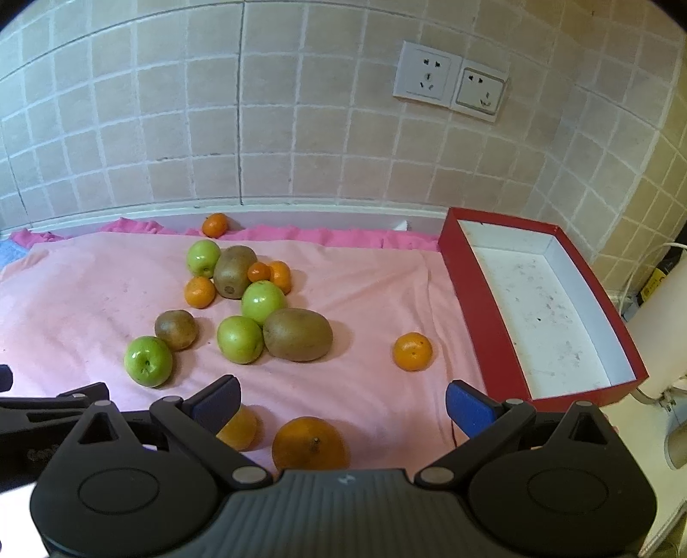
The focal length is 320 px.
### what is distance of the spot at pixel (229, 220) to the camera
46.4 centimetres

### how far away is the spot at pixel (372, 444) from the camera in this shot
27.5 centimetres

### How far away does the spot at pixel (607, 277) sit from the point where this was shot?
42.4 centimetres

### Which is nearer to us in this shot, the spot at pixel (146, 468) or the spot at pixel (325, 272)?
the spot at pixel (146, 468)

